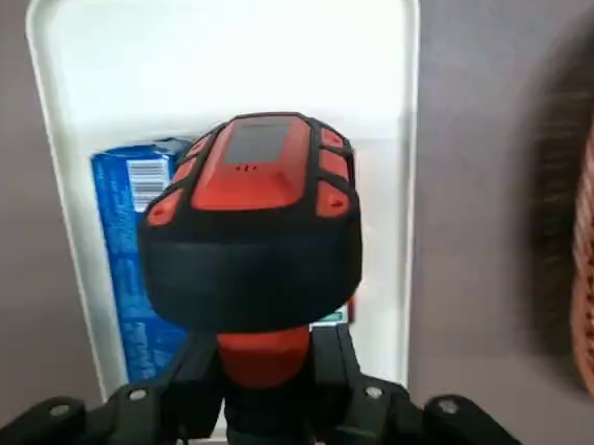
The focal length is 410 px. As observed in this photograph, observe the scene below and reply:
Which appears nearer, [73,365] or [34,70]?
[34,70]

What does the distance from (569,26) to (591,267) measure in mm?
161

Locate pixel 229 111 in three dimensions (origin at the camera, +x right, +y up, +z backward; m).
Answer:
(-0.049, 0.081, -0.292)

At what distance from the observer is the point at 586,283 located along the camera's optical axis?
25.4cm

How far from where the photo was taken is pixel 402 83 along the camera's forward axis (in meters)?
0.28

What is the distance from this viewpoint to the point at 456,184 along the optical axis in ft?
0.99

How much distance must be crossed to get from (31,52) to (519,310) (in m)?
0.42

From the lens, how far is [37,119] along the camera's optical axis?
0.984 feet

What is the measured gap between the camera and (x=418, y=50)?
27.6cm

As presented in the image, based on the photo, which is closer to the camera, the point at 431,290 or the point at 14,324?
the point at 431,290

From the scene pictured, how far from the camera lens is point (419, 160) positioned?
0.30m

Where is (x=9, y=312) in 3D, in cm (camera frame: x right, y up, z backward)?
(-24.9, -7.8, -34.8)

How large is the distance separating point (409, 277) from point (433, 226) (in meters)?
0.04

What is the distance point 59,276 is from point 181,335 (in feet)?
0.45

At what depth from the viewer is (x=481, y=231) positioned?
1.020 ft

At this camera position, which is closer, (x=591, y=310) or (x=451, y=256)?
(x=591, y=310)

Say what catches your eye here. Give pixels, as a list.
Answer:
- barcode scanner (256, 175)

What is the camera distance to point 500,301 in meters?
0.33
